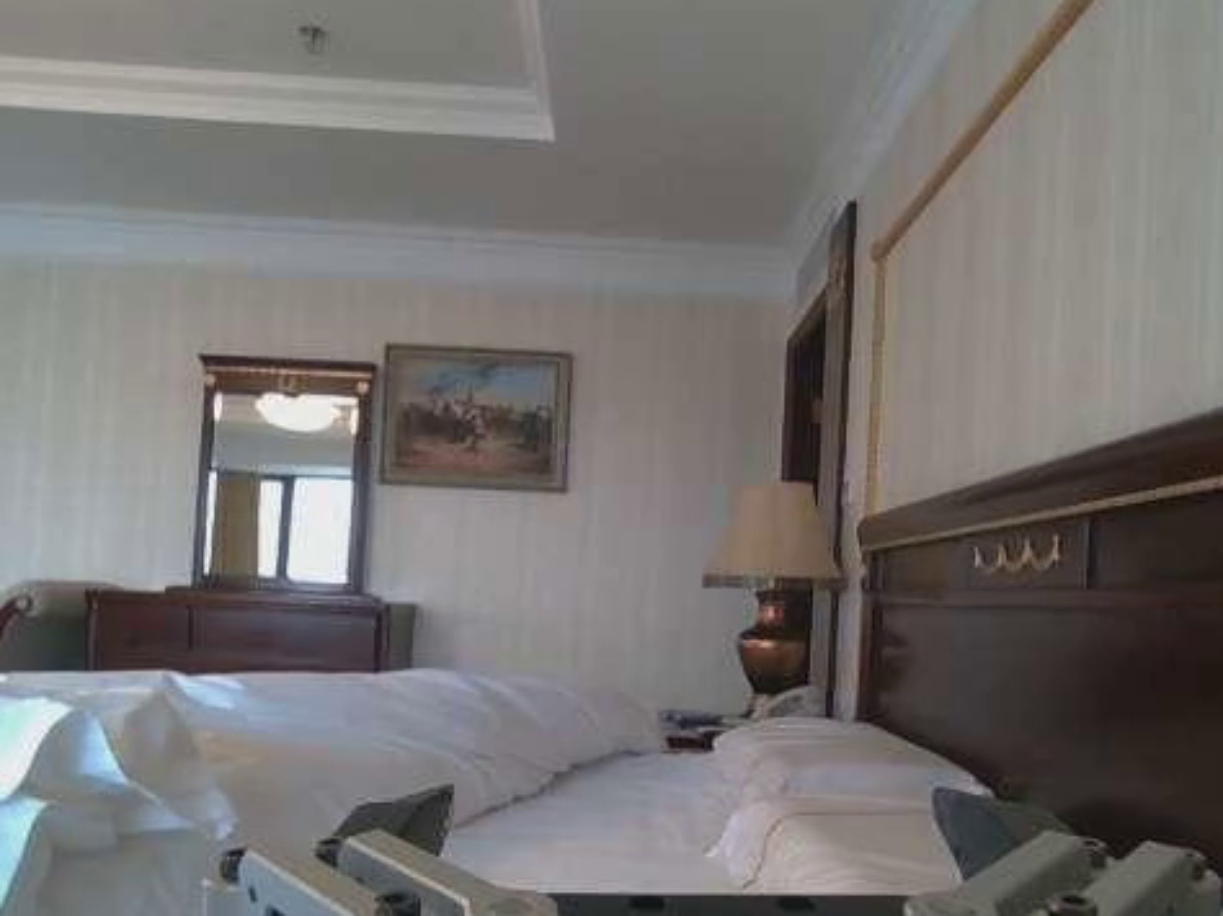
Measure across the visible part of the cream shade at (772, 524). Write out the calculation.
Real size ≈ 31.6 cm
Edge pixels: (772, 483), (772, 587)
Size in pixels = 587 - 483 = 104 px
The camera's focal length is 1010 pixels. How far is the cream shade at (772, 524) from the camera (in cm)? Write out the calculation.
Distance from the camera = focal length · real size / size in pixels = 1010 · 31.6 / 104 = 306.9 cm
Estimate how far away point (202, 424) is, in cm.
419.0
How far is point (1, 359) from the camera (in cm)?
418.4
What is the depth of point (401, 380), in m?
4.251
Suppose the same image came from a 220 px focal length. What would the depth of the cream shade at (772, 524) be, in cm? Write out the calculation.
Distance from the camera = focal length · real size / size in pixels = 220 · 31.6 / 104 = 66.8 cm
